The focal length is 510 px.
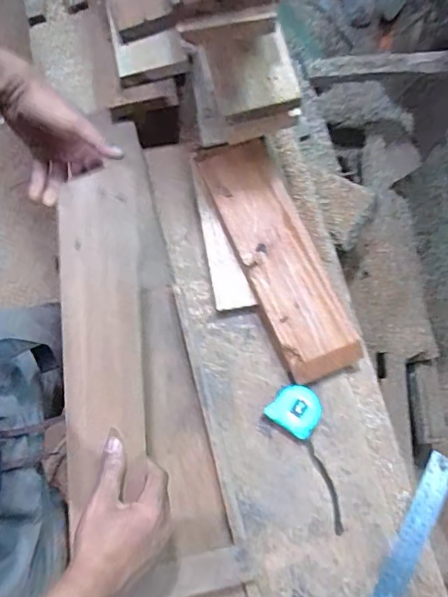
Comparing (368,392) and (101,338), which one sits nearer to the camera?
(101,338)

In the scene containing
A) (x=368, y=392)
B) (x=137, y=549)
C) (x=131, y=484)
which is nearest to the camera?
(x=137, y=549)

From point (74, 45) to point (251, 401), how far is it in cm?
74.3

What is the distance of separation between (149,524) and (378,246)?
3.246 ft

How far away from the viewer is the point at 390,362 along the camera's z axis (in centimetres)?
123.7

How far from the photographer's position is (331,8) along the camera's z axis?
4.719ft

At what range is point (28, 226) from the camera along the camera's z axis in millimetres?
1593

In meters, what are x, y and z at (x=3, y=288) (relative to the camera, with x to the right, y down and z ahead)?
(-0.650, -0.028, 1.475)

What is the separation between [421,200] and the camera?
174.3 cm

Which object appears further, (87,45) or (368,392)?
(87,45)

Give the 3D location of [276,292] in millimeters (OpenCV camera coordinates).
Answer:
(76, -8, 753)

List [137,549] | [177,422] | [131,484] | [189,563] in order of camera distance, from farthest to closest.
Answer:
[177,422] > [189,563] > [131,484] > [137,549]

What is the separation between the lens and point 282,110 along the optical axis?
71.3 cm

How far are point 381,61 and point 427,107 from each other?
0.285m

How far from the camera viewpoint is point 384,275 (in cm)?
128.3

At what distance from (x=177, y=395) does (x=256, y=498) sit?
0.607 feet

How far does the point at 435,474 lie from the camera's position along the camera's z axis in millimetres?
734

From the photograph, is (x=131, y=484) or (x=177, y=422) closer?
(x=131, y=484)

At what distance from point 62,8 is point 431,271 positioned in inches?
52.13

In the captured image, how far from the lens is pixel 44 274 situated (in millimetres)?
1526

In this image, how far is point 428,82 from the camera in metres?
1.211

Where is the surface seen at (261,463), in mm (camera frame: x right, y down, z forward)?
(53, 237, 724)

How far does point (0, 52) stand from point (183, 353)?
403 millimetres
